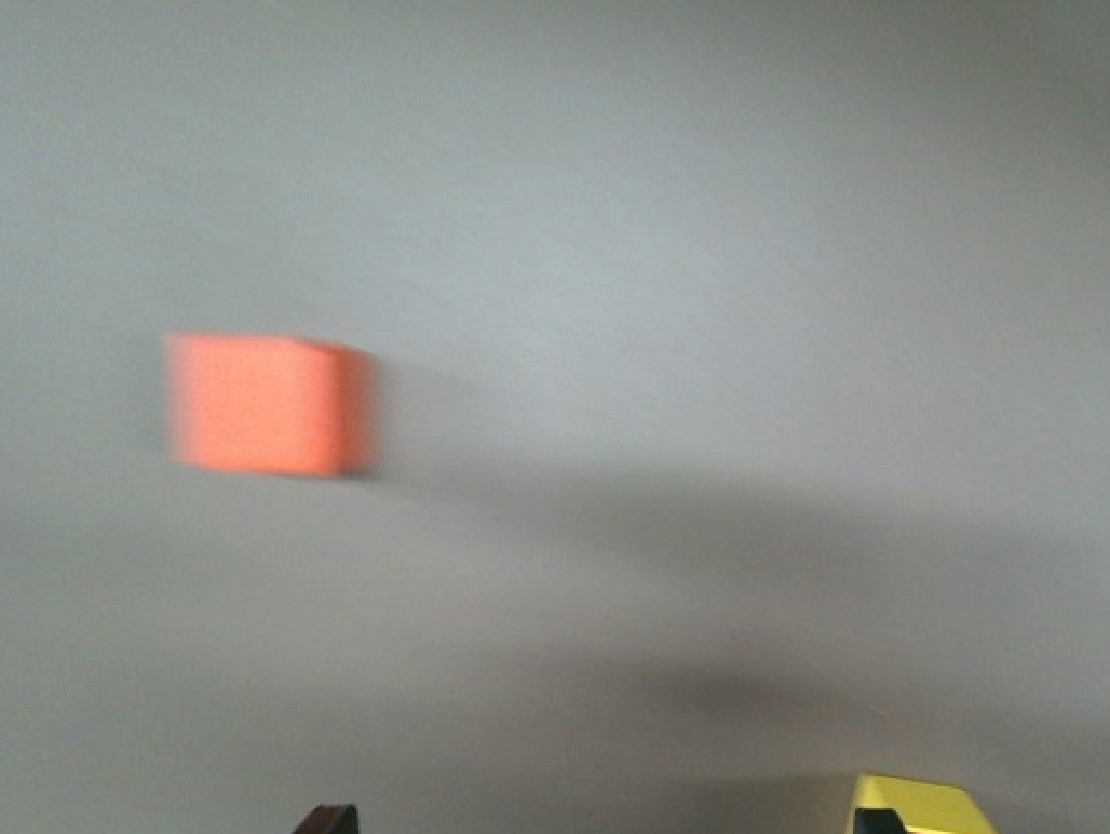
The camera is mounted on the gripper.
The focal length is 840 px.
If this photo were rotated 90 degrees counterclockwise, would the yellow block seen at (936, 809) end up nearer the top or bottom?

top

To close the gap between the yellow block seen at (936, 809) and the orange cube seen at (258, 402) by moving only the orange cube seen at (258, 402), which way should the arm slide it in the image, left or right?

right

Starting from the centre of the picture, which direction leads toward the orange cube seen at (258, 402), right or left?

left

